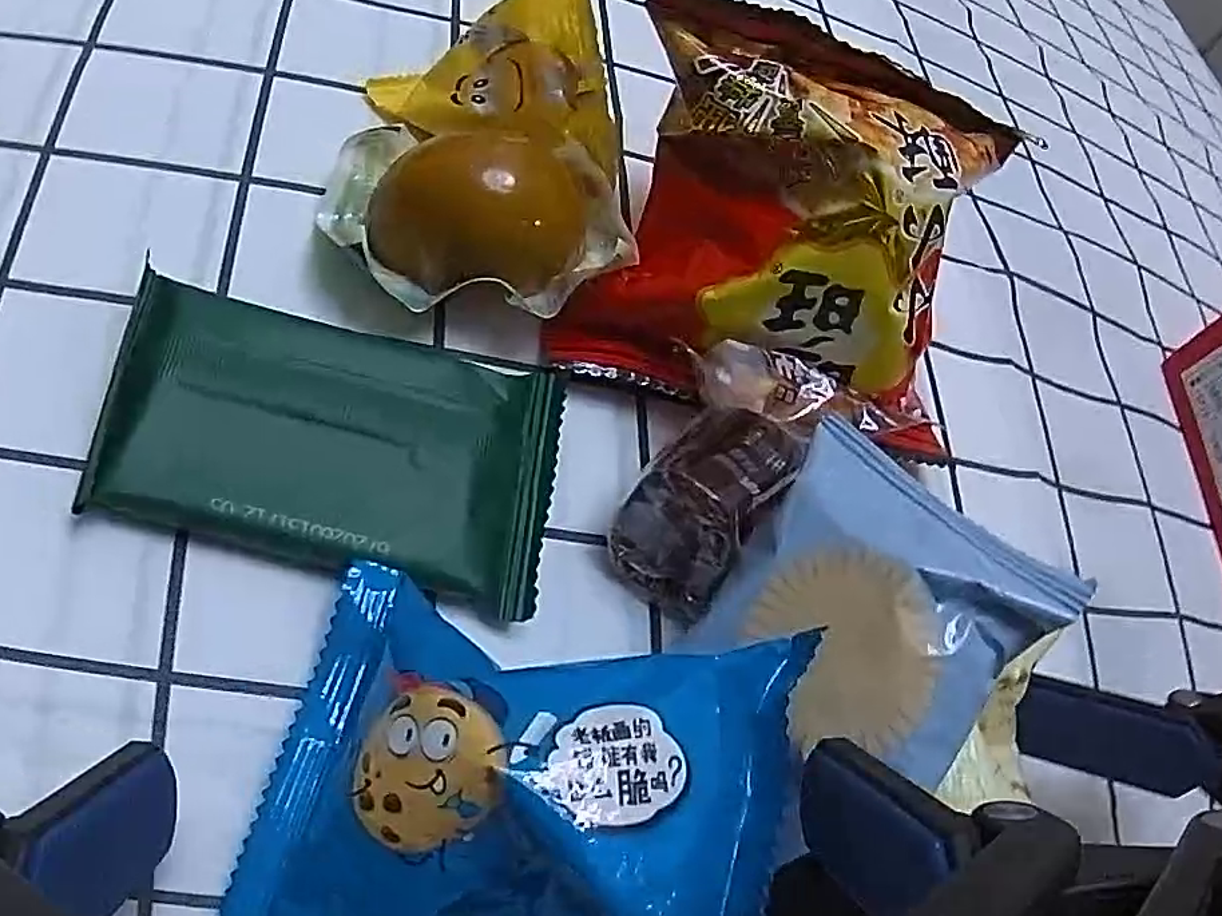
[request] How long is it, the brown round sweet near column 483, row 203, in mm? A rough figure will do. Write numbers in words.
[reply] Forty-six millimetres
